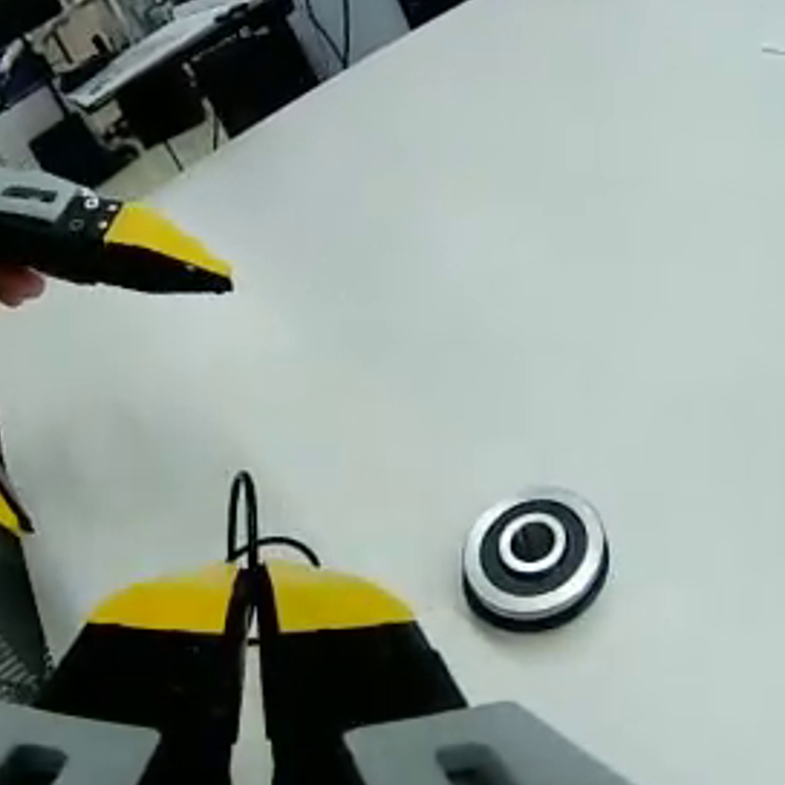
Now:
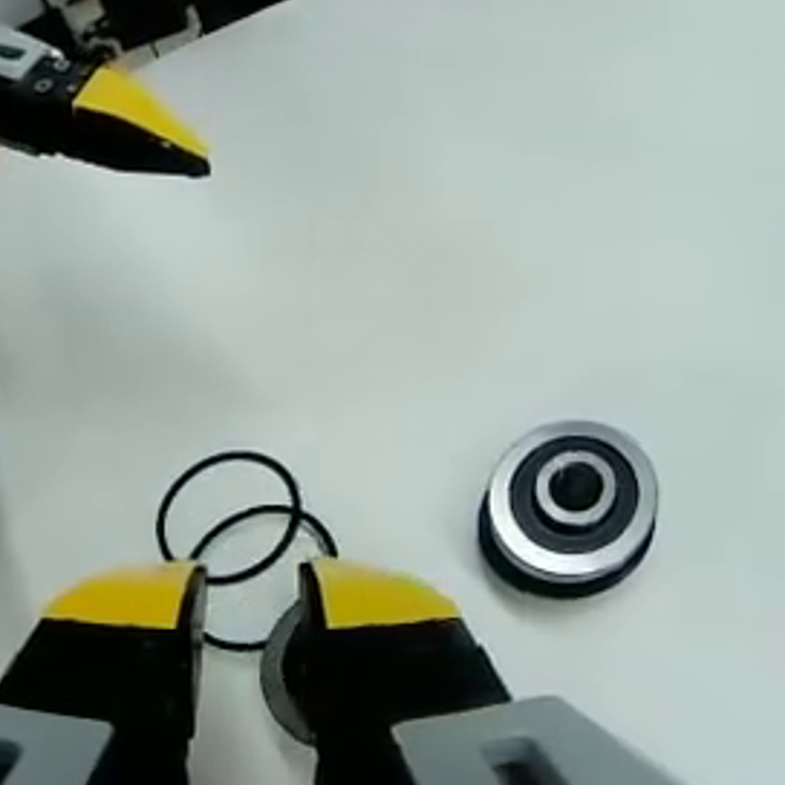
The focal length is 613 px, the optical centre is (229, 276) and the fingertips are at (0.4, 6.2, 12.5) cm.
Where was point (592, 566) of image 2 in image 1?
[549, 603]
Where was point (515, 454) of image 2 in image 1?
[484, 519]
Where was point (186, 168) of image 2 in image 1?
[211, 286]
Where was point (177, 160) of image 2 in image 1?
[202, 280]
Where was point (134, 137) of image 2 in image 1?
[161, 263]
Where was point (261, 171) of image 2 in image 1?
[278, 280]
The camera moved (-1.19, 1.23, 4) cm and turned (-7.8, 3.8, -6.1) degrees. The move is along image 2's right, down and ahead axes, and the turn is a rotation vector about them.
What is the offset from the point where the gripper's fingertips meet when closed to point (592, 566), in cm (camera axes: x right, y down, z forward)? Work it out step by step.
In image 1: (549, 603)
Lens distortion: too large to triangulate
Estimated depth ≈ 10.3 cm
Right of the camera ≈ 7.7 cm
Down from the camera ≈ 6.2 cm
Offset = (right, down, depth) − fingertips = (7.7, 6.2, 10.3) − (0.4, 6.2, 12.5) = (7.3, 0.0, -2.2) cm
If I closed now, would that point be between the fingertips? no
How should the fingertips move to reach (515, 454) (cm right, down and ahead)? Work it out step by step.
In image 1: (484, 519)
Lens distortion: large, but it mostly cancels out here
Without the rotation = (484, 519) rotated by (7.8, -3.8, 6.1) degrees = (407, 444)
Parallax in x = 407 − 515 = -108 px
Pixels from centre = 407 − 229 = 178 px
Depth = (focal length × move right − pixels from centre × move ahead) / parallax = (613 × (-1.19) − 178 × 4) / (-108) = (-729.47 − 712) / (-108) = -1441.47 / (-108) = 13.3 cm
Right of the camera ≈ 6.9 cm
Down from the camera ≈ 4.3 cm
Offset = (right, down, depth) − fingertips = (6.9, 4.3, 13.3) − (0.4, 6.2, 12.5) = (6.5, -1.9, 0.8) cm
If I closed now, would that point be between the fingertips? no
